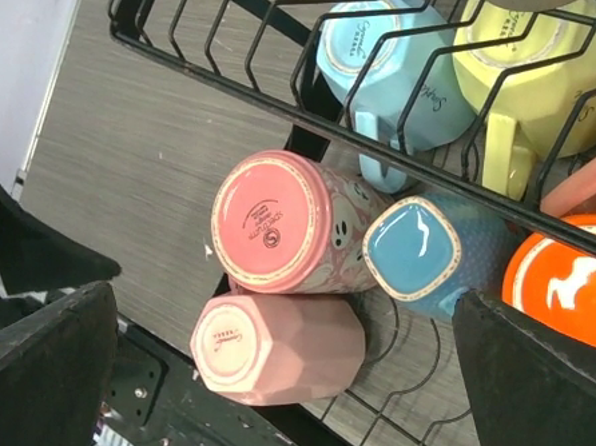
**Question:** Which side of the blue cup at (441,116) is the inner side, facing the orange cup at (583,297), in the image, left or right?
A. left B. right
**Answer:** B

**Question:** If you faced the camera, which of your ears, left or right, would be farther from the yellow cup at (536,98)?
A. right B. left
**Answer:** A

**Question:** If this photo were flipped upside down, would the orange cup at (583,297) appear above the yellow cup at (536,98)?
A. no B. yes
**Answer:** B

